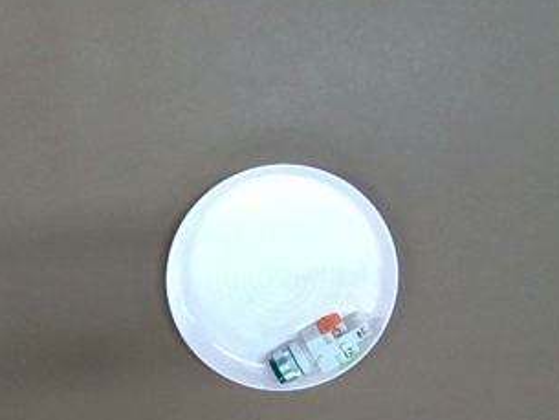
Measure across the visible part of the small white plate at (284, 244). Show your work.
Actual size ~ 18.3 cm
Edge pixels: (167, 277), (396, 277)
Size in the image = 396 - 167 = 229 px
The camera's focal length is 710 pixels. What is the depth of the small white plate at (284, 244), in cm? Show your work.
Depth = focal length * actual size / size in the image = 710 * 18.3 / 229 = 56.7 cm
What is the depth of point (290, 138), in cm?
56.4
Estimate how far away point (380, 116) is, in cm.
55.7
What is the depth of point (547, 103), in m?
0.55
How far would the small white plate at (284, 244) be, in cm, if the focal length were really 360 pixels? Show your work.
Depth = focal length * actual size / size in the image = 360 * 18.3 / 229 = 28.8 cm
